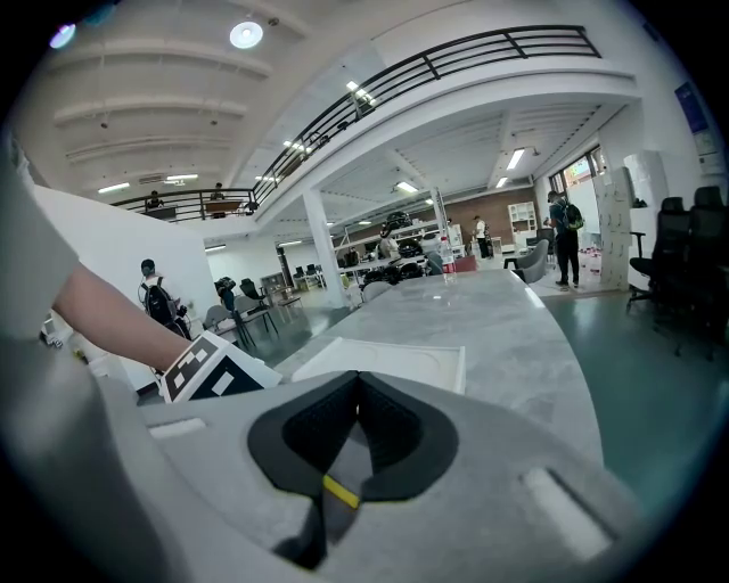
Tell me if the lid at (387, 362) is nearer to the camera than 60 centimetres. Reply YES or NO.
YES
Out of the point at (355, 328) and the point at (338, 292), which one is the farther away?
The point at (338, 292)
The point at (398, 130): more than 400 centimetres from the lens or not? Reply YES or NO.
NO
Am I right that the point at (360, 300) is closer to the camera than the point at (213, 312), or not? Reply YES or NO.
NO
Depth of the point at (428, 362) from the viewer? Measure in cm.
22 centimetres
